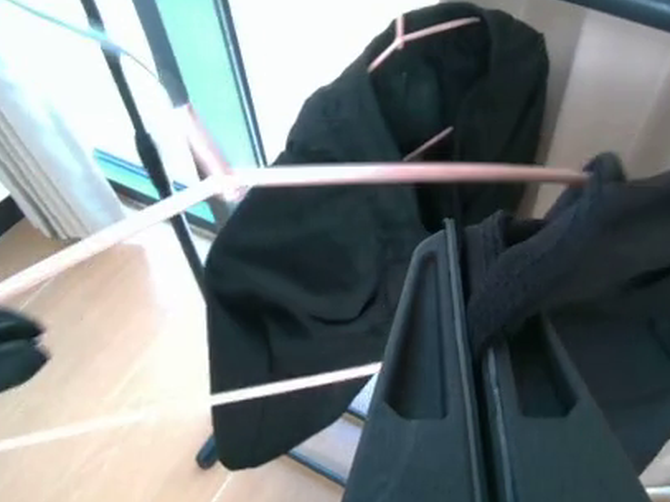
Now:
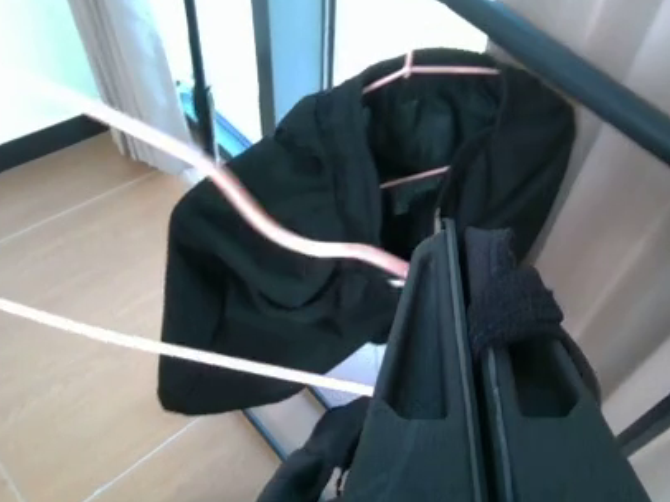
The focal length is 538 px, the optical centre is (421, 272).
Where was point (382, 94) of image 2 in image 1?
[379, 73]
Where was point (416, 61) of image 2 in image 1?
[407, 29]
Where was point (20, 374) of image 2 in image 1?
[31, 494]
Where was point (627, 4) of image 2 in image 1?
out of view
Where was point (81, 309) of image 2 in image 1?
[69, 407]
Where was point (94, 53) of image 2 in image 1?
out of view
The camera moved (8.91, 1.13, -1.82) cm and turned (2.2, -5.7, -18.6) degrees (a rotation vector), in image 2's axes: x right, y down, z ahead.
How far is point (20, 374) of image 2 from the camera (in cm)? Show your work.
Match in image 1: (31, 494)
Lens distortion: too large to triangulate
Depth by eye ≈ 125.0 cm
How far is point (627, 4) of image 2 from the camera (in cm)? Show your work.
Match in image 1: out of view, so can't triangulate
Depth by eye ≈ 51.6 cm
